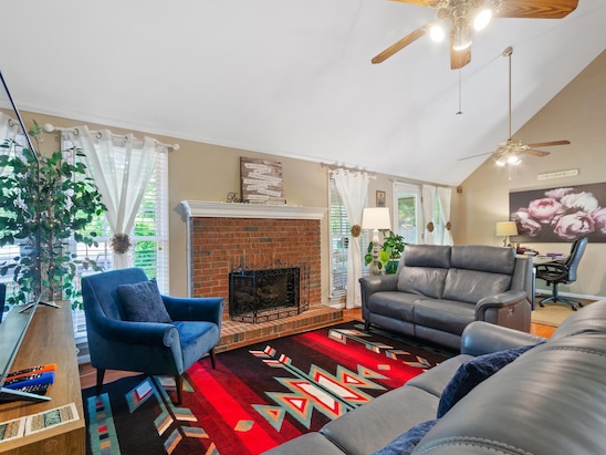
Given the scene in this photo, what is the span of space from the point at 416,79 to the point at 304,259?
2.65m

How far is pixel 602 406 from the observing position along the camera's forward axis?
0.40m

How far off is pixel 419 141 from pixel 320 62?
2574 mm

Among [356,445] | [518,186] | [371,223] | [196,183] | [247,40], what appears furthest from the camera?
[518,186]

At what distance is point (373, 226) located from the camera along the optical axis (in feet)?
14.1

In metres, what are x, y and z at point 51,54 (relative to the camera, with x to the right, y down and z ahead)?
(-1.93, -1.32, 2.20)

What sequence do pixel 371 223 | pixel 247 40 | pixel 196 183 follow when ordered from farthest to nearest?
pixel 371 223
pixel 196 183
pixel 247 40

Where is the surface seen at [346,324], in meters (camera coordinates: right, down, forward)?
(0.53, 1.21, 3.80)

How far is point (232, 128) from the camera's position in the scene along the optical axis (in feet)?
11.2

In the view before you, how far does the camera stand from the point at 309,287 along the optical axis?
412 cm

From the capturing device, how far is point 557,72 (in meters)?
5.03

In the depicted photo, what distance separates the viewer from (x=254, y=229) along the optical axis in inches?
144

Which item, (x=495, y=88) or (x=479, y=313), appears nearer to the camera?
(x=479, y=313)

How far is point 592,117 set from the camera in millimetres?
5239

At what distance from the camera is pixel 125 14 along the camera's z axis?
214 cm

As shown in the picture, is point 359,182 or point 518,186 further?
point 518,186

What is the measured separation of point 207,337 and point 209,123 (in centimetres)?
221

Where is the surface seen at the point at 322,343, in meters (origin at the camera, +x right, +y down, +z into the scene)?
(0.19, 1.20, 3.14)

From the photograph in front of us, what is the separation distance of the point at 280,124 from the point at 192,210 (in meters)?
1.47

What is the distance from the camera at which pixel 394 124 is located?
4.40 metres

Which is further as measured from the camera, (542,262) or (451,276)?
(542,262)

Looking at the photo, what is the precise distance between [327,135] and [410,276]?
6.84 feet

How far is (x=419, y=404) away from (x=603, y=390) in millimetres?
1016
